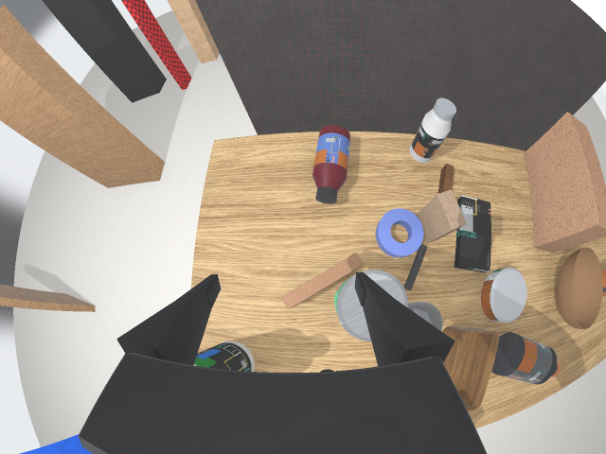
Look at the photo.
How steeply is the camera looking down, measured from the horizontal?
74 degrees

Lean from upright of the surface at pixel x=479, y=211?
90 degrees

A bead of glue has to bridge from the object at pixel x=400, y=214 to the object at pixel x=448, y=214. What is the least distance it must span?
0.005 m

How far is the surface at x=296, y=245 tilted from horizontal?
0 degrees

